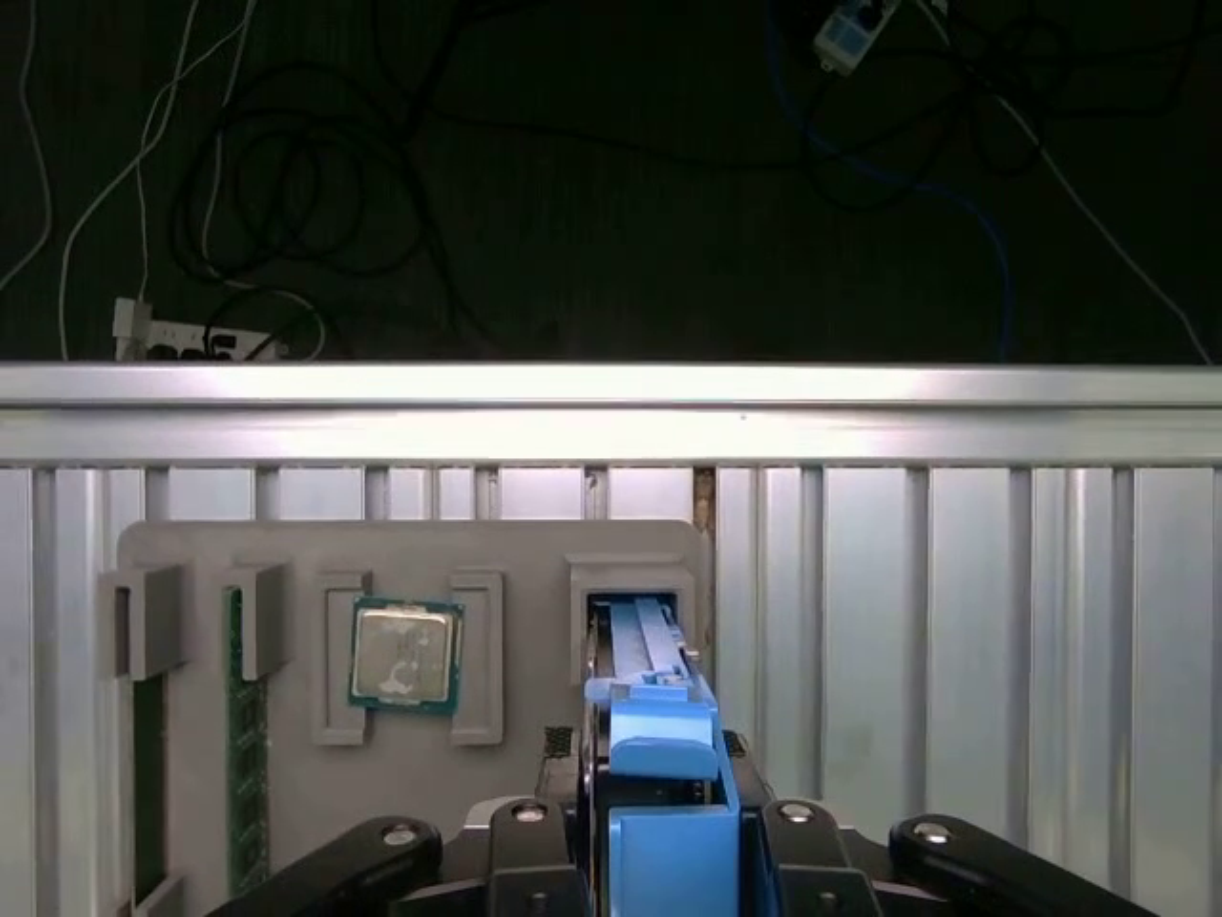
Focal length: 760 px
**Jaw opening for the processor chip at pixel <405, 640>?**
3cm

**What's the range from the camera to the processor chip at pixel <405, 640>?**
Roughly 25cm.

